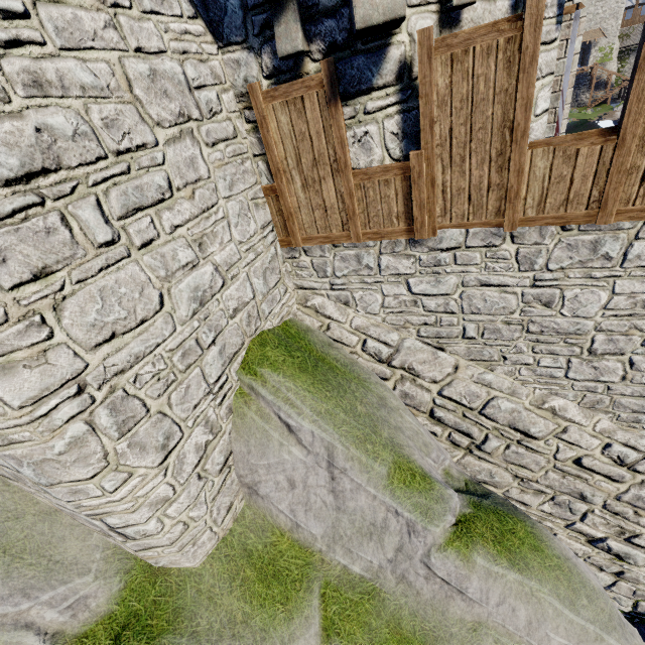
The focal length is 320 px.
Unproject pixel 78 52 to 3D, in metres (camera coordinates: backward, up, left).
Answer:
(-2.55, 2.13, 1.93)

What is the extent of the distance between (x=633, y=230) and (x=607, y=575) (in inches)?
310

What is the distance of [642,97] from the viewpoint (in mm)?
3021

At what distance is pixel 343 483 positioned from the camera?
439 cm

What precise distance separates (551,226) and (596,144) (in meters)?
0.90

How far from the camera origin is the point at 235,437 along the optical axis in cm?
440

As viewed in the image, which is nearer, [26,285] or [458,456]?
[26,285]

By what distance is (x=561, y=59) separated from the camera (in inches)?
220

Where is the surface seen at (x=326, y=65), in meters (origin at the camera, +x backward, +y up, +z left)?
(-3.68, 2.94, -0.04)

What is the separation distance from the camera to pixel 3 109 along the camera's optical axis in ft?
7.06

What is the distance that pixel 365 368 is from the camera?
18.5ft

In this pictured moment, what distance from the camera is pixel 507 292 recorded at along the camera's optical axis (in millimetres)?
4652

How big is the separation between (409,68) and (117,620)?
720 cm

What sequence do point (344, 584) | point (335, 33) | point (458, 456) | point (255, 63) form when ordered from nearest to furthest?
point (335, 33), point (255, 63), point (344, 584), point (458, 456)

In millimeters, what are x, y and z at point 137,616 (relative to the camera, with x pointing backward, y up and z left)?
(-3758, -3423, 2155)

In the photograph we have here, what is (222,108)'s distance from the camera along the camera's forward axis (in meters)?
4.07

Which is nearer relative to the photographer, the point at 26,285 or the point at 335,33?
the point at 26,285

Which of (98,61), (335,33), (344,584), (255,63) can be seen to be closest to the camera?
(98,61)

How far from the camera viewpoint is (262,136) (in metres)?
4.40

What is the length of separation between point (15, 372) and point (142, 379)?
37.7 inches

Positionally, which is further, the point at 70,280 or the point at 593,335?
the point at 593,335

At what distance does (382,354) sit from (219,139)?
414 centimetres

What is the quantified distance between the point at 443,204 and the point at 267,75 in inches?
108
